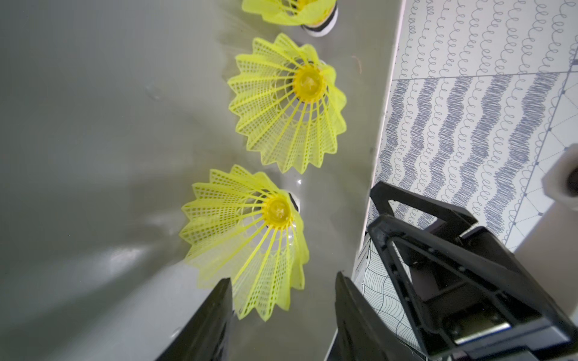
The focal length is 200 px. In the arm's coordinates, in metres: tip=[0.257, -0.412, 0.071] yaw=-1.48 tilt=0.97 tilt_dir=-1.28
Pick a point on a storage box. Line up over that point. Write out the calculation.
Storage box: at (94, 155)
Spot straight below the gripper: (221, 252)
Gap right in the picture ≈ -0.044 m
Gap up in the picture ≈ 0.062 m
Picture right, in the arm's axes = (cos(yaw), sin(yaw)) = (cos(-1.48), sin(-1.48)) = (0.091, -0.996)
Picture up, in the arm's axes = (-sin(yaw), cos(yaw)) = (0.996, 0.091)
Move = gap right · picture right + gap up · picture up = -0.044 · (0.091, -0.996) + 0.062 · (0.996, 0.091) = (0.058, 0.049) m
New position = tip + move = (0.257, -0.412) + (0.058, 0.049) = (0.315, -0.363) m
Distance to move = √(0.058² + 0.049²) = 0.076 m
Lined up before the move (within 0.02 m)? 0.076 ≥ 0.02, so no
